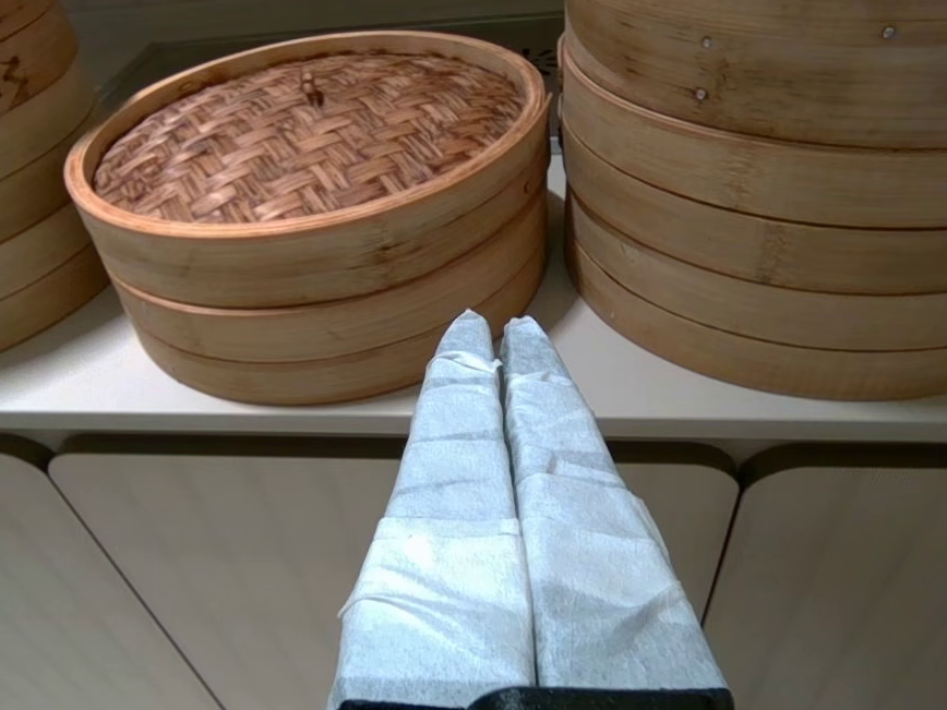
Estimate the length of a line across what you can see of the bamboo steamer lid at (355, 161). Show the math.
Real span ≈ 23.8 cm
Opposite edges: (84, 216), (546, 124)
Apparent span = √((546 − 84)² + (216 − 124)²) = 471 px
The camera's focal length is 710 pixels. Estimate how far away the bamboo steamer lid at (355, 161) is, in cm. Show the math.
Distance = focal length × real span / apparent span = 710 × 23.8 / 471 = 35.9 cm
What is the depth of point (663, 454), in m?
0.376
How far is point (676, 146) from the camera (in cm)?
29.9
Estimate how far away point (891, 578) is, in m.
0.412
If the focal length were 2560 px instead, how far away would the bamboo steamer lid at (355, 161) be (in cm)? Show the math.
Distance = focal length × real span / apparent span = 2560 × 23.8 / 471 = 129.4 cm
